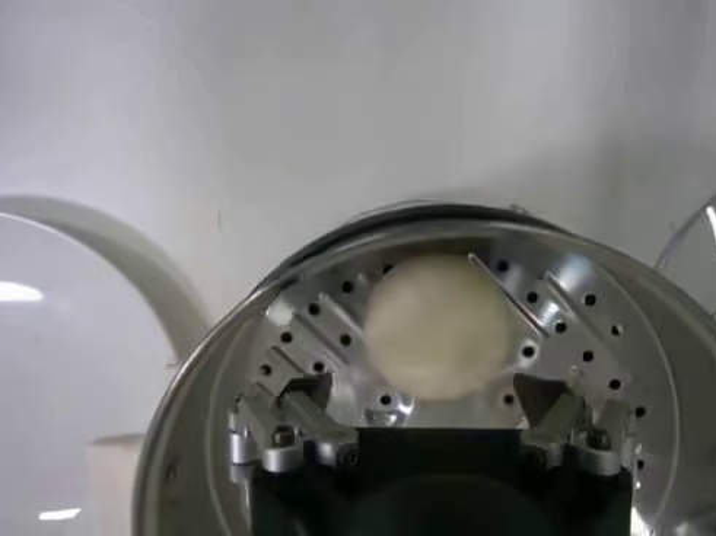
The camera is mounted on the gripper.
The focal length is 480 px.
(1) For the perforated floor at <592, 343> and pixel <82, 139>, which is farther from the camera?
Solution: pixel <82, 139>
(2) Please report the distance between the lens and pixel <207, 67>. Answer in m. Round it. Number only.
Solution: 0.39
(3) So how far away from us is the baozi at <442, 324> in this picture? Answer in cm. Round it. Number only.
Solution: 23
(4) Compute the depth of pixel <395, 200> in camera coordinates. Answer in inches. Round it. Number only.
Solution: 16
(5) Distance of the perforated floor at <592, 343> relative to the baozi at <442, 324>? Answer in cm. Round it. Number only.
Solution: 10
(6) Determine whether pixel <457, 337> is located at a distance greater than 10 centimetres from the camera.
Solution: yes
